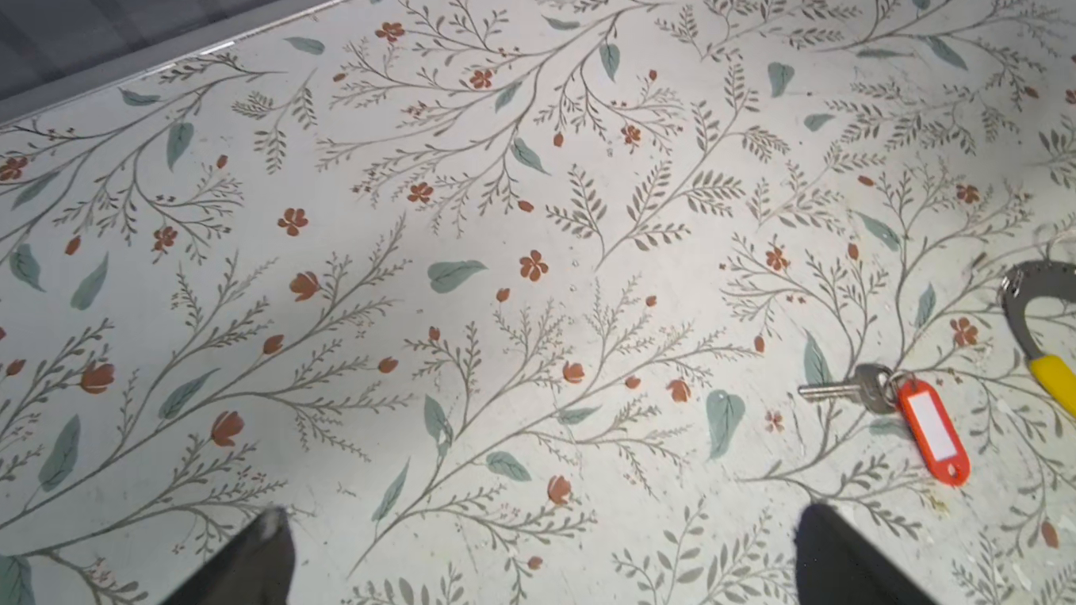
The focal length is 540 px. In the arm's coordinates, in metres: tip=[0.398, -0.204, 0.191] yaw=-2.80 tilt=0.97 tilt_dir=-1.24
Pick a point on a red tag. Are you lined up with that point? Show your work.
Red tag: at (920, 403)
Going straight down, the gripper lands at: (533, 547)
Gap right in the picture ≈ 0.200 m
Gap up in the picture ≈ 0.058 m
Picture right, in the arm's axes = (cos(yaw), sin(yaw)) = (cos(-2.80), sin(-2.80)) = (-0.942, -0.335)
Picture up, in the arm's axes = (-sin(yaw), cos(yaw)) = (0.335, -0.942)
Move = gap right × picture right + gap up × picture up = 0.200 × (-0.942, -0.335) + 0.058 × (0.335, -0.942) = (-0.169, -0.122) m
Goal = tip + move = (0.398, -0.204) + (-0.169, -0.122) = (0.229, -0.326) m
Length of the move = √((-0.169)² + (-0.122)²) = 0.208 m
Lined up (within 0.02 m)? 0.208 ≥ 0.02, so no
